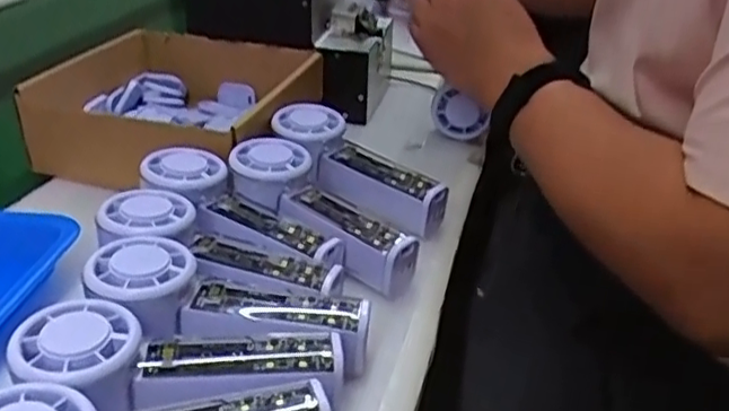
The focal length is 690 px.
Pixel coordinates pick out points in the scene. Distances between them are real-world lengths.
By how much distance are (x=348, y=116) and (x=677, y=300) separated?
41.0 cm

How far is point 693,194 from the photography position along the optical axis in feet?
1.241

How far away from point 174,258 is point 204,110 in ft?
1.151

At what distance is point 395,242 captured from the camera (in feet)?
1.470

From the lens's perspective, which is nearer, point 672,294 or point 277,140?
point 672,294

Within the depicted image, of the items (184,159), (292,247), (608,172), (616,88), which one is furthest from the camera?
(616,88)

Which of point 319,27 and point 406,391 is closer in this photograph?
point 406,391

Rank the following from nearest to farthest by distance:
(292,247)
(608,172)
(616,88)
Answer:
(292,247) < (608,172) < (616,88)

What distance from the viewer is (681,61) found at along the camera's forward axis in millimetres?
534

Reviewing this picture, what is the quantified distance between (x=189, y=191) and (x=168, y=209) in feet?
0.090

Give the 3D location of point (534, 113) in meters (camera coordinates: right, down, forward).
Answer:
(0.128, -0.069, 0.524)

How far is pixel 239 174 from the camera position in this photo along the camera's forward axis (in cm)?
48.6

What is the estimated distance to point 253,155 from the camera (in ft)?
1.634

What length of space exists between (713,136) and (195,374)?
29.9 centimetres

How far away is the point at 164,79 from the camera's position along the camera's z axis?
706 millimetres

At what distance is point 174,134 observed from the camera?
527mm

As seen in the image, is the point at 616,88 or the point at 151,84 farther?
the point at 151,84

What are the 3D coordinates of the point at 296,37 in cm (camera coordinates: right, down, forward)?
(-6.7, -16.5, 68.6)

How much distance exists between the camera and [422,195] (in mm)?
509

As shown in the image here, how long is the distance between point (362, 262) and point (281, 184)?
3.31 inches

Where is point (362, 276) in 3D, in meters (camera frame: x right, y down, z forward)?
(-0.001, 0.046, 0.457)

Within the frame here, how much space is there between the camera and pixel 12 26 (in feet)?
3.308

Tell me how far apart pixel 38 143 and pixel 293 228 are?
25.3cm
